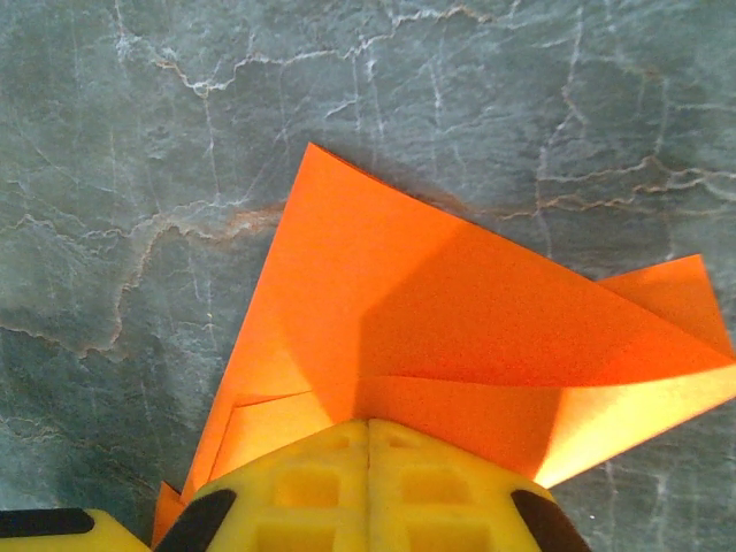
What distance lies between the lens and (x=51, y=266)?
12.9 centimetres

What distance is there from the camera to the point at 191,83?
0.316 feet

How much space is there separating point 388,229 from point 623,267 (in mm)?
39

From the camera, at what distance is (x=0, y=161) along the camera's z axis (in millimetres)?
130

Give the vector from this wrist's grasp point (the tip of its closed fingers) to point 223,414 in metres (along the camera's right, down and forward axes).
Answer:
(-0.036, -0.001, 0.014)

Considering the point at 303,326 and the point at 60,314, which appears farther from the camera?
the point at 60,314

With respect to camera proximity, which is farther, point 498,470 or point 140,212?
point 140,212

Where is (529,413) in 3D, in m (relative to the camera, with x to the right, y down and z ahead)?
(0.026, 0.024, 0.075)

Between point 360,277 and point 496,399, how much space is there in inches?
1.28

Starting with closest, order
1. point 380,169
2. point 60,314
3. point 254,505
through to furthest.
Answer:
point 254,505, point 380,169, point 60,314

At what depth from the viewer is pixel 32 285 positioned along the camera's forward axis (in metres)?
0.135

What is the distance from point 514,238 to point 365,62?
0.041 meters

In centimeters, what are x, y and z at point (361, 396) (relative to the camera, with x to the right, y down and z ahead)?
(-0.2, 2.5, 9.0)

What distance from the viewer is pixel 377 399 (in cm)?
8.9

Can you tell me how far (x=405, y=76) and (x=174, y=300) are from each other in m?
0.076

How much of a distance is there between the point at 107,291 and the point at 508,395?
4.16 inches

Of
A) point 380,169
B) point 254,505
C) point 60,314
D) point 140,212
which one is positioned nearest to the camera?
point 254,505

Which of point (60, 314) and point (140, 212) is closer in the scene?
point (140, 212)

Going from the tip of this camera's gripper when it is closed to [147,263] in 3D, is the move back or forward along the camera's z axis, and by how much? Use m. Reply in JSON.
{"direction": "forward", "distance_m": 0.019}

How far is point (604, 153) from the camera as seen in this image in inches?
2.63

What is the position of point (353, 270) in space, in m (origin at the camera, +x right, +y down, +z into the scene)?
(-0.004, 0.000, 0.086)

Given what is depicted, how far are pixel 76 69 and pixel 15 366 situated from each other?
100 mm

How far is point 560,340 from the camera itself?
72 millimetres

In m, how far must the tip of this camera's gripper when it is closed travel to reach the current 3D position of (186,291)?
0.056

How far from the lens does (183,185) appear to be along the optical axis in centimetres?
10.2

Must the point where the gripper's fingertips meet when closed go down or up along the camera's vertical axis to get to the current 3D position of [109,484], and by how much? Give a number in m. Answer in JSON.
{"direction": "down", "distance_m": 0.030}

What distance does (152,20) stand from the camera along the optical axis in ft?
0.320
